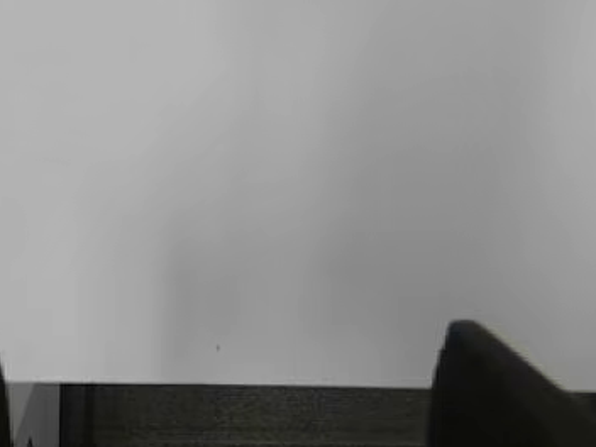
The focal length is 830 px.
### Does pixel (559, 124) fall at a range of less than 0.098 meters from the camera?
No

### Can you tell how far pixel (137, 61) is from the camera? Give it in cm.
Somewhere near 19.2 centimeters.

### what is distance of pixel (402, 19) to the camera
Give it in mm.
That's 197 millimeters.

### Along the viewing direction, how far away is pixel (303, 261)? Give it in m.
It's 0.212 meters away.

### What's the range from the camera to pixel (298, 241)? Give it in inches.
I'd say 8.3 inches.

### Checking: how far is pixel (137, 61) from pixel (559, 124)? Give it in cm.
Somewhere around 10.3 centimeters.

